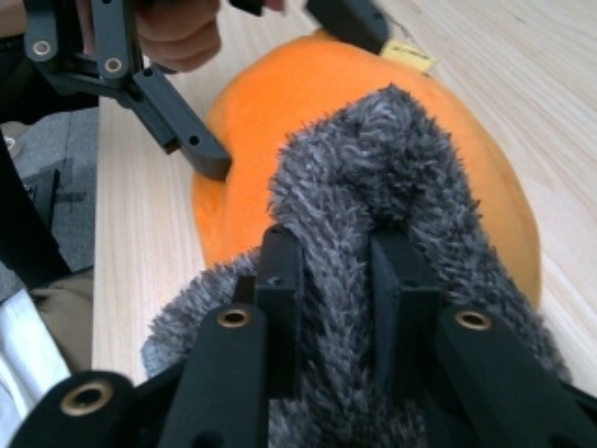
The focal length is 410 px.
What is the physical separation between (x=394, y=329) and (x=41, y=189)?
60.29 inches

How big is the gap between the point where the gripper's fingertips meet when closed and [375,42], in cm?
8.5

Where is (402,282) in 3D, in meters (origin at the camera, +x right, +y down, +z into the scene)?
(0.017, 0.010, 0.069)

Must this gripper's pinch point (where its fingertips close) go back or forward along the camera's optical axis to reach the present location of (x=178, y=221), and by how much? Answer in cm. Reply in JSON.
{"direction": "forward", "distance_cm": 13.8}

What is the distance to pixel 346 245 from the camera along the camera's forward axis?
8.2 centimetres

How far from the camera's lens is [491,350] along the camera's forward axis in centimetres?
5.8

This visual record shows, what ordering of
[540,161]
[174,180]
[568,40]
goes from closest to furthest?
1. [540,161]
2. [174,180]
3. [568,40]

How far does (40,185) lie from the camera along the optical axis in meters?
1.338

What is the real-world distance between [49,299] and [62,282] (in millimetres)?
25

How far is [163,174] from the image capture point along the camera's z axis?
27.9cm

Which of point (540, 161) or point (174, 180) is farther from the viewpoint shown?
point (174, 180)

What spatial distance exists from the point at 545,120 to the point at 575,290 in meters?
0.117

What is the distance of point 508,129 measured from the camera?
25.1 centimetres

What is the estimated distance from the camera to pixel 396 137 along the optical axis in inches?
3.02

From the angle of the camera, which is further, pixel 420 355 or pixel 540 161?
pixel 540 161

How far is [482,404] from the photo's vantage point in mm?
50

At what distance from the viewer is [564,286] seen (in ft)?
0.612

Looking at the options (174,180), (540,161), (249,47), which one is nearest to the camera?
(540,161)

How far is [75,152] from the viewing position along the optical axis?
143.1 centimetres

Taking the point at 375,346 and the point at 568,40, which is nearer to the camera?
the point at 375,346

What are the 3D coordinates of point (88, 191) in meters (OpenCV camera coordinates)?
(-0.680, -0.106, 1.293)

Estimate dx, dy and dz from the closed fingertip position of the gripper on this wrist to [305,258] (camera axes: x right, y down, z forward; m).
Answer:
(-0.005, 0.001, -0.029)

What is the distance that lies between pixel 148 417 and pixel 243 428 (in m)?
0.023

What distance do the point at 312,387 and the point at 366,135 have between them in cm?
4.9

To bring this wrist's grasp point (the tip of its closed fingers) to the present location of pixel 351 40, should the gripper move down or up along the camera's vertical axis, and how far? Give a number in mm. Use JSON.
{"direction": "up", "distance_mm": 78}

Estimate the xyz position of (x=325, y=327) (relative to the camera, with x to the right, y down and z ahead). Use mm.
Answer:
(5, 20, 77)
